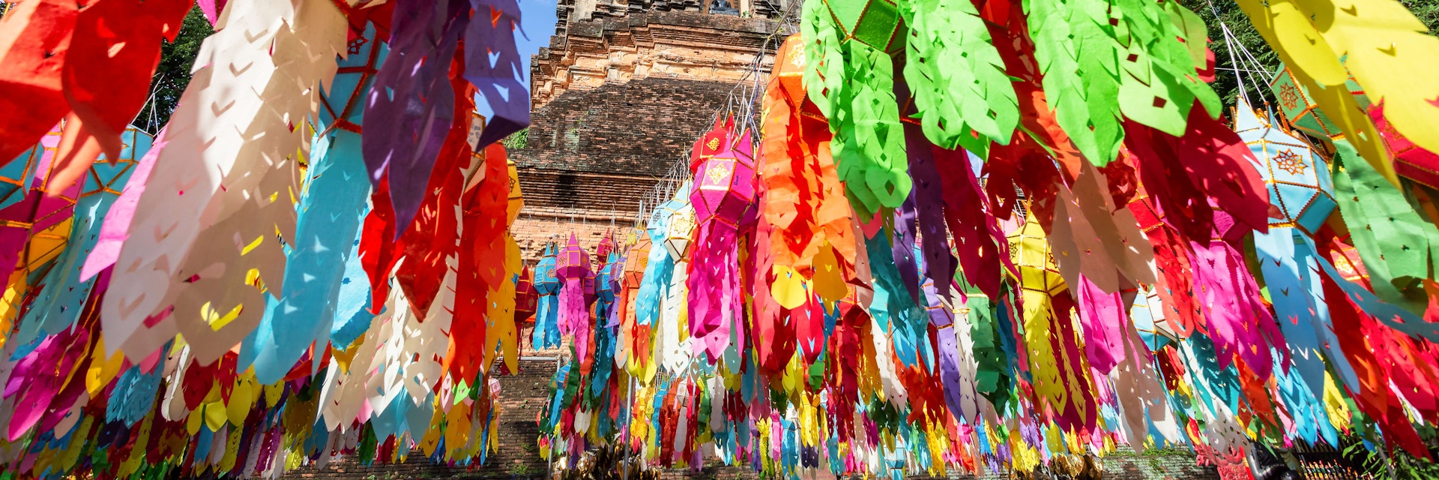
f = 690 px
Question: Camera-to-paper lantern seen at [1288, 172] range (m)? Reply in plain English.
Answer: The paper lantern seen at [1288, 172] has a depth from the camera of 1.3 m.

